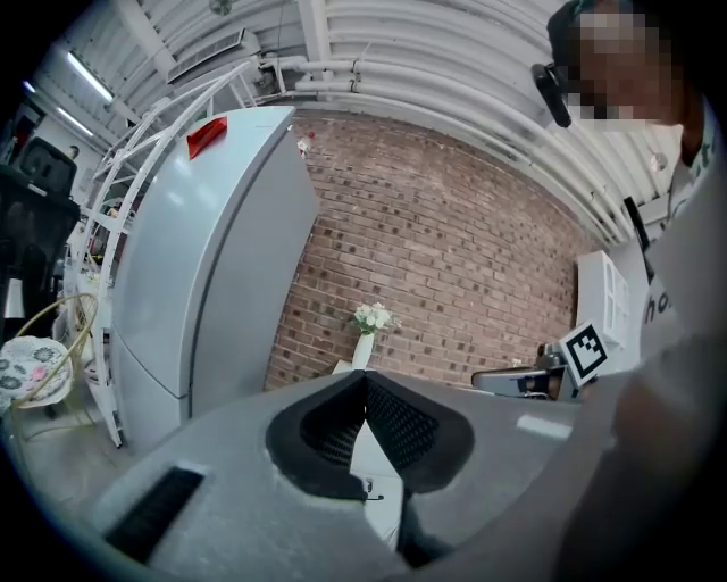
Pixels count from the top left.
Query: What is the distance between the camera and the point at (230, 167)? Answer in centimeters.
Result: 30.9
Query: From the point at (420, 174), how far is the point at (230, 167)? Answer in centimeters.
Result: 109.2
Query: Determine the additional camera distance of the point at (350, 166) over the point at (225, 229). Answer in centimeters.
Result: 66.2
